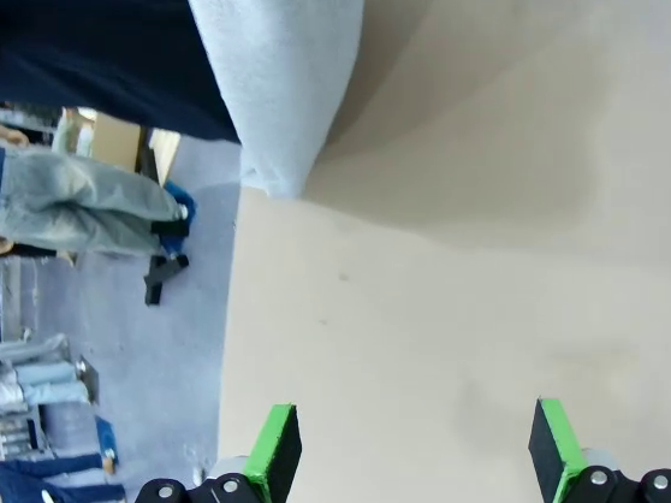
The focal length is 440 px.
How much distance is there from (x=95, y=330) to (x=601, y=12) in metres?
3.228

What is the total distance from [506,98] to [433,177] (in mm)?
107

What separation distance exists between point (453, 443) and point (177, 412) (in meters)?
2.096

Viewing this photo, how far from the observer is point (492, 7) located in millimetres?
377

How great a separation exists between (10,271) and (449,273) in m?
5.099

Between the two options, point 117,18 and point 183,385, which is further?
point 183,385

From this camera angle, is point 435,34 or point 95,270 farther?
point 95,270

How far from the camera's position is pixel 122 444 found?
8.329ft

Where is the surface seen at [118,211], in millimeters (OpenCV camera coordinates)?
(-1045, -202, 1915)

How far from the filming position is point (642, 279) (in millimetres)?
299

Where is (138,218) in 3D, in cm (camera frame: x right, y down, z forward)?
(-98.2, -17.2, 202.3)

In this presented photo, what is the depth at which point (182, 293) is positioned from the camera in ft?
6.898

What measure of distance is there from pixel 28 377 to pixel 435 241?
3.238m

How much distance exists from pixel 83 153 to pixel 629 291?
2855 millimetres

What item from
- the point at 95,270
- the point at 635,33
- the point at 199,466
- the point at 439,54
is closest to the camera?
the point at 635,33

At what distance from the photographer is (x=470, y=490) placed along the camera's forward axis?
1.236 feet

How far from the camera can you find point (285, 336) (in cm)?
52.4

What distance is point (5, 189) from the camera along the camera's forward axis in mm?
1498

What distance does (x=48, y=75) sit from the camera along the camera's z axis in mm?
433

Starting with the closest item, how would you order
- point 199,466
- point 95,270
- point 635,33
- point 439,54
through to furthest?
point 635,33 < point 439,54 < point 199,466 < point 95,270

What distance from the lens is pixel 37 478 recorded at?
2.102 metres

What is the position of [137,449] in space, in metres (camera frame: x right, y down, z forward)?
(-1.286, 1.264, 2.406)
